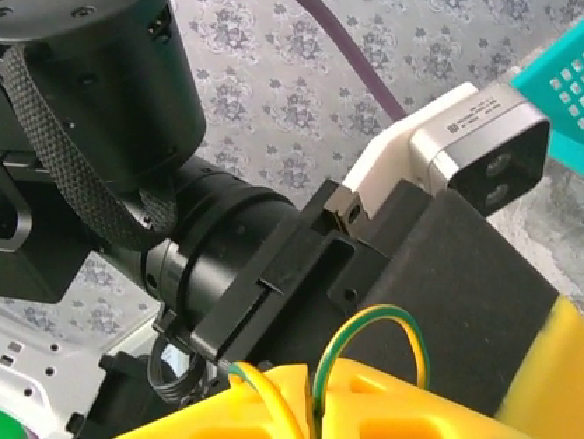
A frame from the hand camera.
Measure the straight-line distance from point (324, 103) to point (249, 51). Answer in centimeters. 11.3
What distance separates point (552, 89) from the camera? Answer in centimeters. 40.4
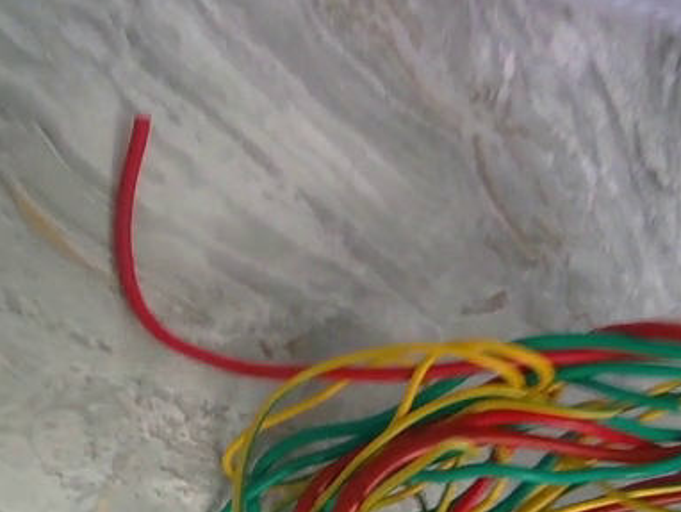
Measure the straight-line distance from point (517, 20) to point (517, 263). Answer in centimeters. 7.3
What distance separates point (145, 111) from the camera? Answer in centimeters. 13.3
